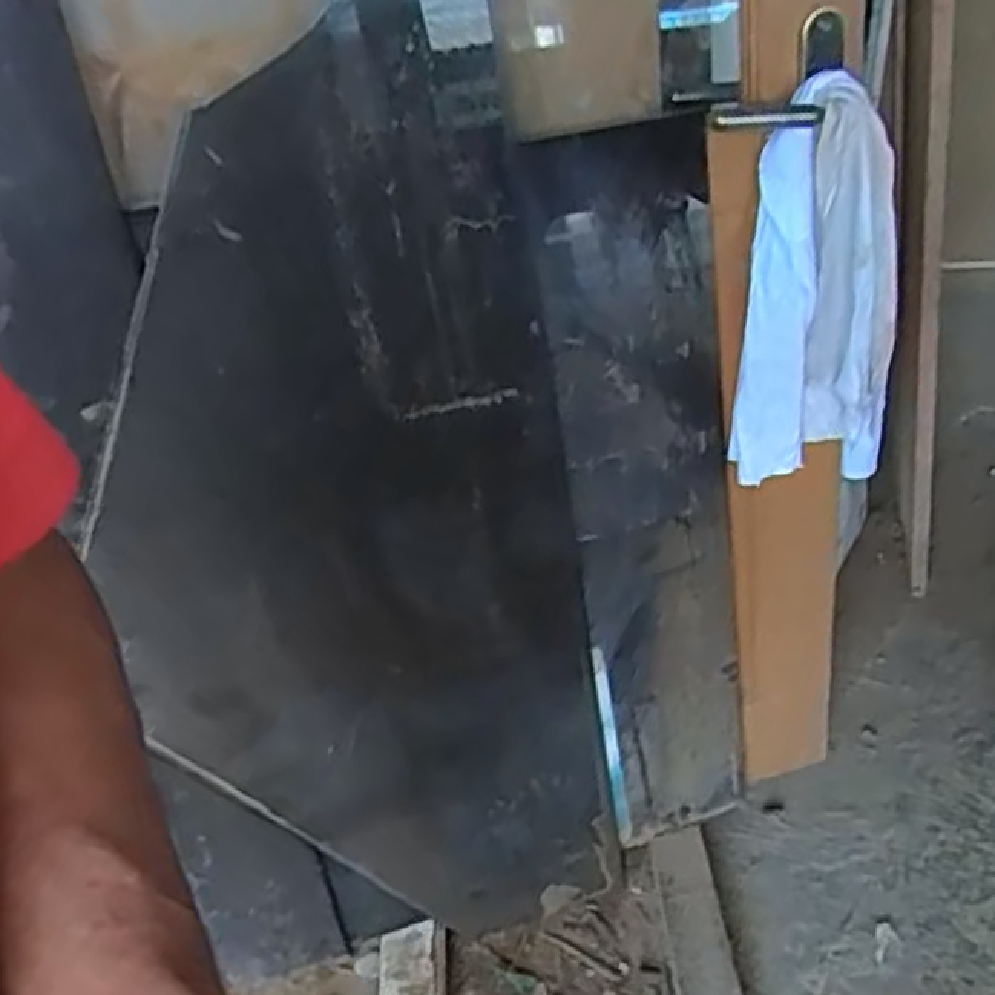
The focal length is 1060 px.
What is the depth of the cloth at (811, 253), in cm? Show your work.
Endpoints: (840, 68), (795, 471)
Actual span ~ 38.7 cm
Apparent span = sqrt((840 - 795)**2 + (471 - 68)**2) = 406 px
Depth = focal length * actual span / apparent span = 1060 * 38.7 / 406 = 101.0 cm
